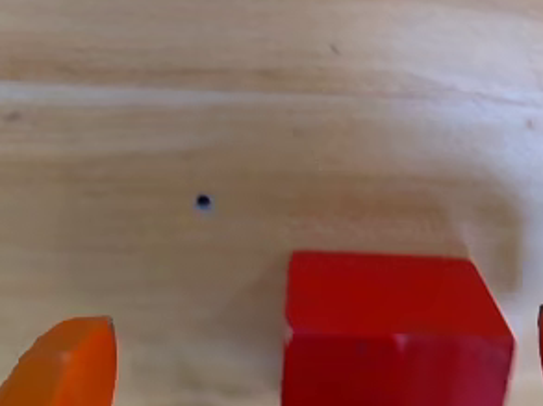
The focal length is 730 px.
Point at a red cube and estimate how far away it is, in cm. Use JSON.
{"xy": [399, 347], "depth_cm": 12.4}
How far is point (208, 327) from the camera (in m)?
0.170
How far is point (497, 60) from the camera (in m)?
0.144
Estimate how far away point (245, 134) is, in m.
0.151
